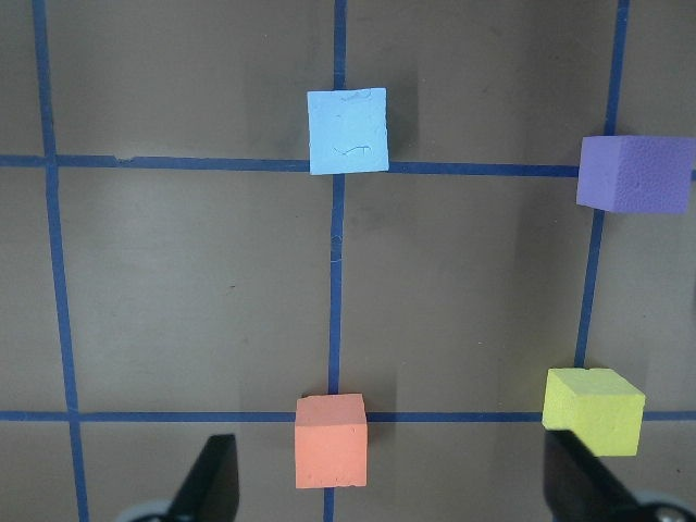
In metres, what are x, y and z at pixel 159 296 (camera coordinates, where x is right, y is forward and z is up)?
(-0.173, 0.457, -0.032)

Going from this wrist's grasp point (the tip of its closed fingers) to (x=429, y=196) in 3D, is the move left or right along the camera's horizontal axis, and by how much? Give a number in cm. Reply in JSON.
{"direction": "right", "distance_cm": 5.8}

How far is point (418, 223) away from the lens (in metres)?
0.454

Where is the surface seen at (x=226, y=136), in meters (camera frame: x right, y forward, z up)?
(-0.105, 0.430, 0.106)

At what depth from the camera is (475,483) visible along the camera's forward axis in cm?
51.2

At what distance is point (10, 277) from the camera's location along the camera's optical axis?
1.468 ft

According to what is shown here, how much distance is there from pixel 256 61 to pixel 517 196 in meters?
0.253

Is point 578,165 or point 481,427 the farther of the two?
point 481,427

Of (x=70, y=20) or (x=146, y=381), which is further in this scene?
(x=146, y=381)

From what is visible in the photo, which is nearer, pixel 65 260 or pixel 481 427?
pixel 65 260

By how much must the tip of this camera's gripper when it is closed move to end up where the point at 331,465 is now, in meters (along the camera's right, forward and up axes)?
(-0.028, 0.275, -0.119)

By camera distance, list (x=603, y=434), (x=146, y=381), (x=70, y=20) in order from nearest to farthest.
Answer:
1. (x=70, y=20)
2. (x=603, y=434)
3. (x=146, y=381)

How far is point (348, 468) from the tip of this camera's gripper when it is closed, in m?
0.302

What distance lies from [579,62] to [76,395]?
542 mm

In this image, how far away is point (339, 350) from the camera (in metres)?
0.476

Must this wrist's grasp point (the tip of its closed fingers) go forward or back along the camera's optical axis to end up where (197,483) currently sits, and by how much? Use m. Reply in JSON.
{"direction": "back", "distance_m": 0.042}

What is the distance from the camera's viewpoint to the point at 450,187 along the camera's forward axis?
0.448m

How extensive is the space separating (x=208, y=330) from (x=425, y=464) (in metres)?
0.252

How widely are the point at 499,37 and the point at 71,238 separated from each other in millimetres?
406

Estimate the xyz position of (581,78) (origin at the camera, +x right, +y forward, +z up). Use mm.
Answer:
(198, 433, 156)

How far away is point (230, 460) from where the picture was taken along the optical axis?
0.453ft

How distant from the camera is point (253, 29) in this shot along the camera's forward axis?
16.27 inches

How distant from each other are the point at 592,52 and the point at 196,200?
362mm

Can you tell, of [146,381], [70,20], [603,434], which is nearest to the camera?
[70,20]

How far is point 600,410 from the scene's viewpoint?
434mm

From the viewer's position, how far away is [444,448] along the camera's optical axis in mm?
502

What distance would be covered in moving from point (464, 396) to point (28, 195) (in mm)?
434
